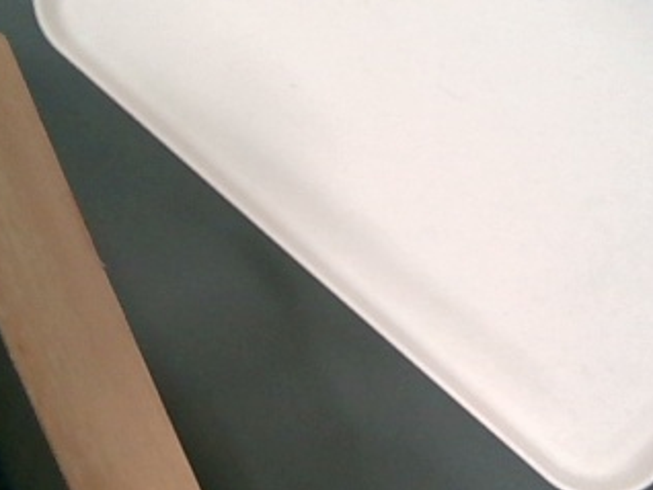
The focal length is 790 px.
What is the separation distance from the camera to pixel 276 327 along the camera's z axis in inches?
15.60

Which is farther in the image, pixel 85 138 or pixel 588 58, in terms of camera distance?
pixel 85 138

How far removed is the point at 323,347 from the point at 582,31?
0.188 m

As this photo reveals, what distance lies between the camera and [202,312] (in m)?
0.407

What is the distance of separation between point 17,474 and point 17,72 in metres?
0.168

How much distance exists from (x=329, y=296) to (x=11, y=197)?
194 millimetres

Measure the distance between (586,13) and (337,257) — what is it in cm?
15.6

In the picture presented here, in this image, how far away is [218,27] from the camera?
390 millimetres

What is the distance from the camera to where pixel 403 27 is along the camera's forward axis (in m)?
0.366

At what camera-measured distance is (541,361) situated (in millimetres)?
360

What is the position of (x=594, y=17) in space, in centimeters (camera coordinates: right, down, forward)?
(11.6, -9.8, 34.3)

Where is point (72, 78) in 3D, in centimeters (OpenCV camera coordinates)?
(-12.7, -8.3, 41.3)

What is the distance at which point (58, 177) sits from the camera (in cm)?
24.6

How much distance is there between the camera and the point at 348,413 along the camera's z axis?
0.390 metres

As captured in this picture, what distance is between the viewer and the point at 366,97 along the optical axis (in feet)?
1.224

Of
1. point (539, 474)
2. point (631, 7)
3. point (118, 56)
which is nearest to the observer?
point (631, 7)

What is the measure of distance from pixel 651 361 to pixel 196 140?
240mm

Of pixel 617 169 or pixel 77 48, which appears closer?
pixel 617 169

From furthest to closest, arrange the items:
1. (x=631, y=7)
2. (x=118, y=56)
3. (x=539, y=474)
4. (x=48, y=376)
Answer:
(x=118, y=56) > (x=539, y=474) > (x=631, y=7) > (x=48, y=376)

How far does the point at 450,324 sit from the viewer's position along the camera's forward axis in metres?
0.370

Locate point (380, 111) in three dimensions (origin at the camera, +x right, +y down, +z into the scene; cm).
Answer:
(2.6, -6.1, 37.2)

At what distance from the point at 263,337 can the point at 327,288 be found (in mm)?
43

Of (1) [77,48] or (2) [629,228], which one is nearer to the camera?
(2) [629,228]
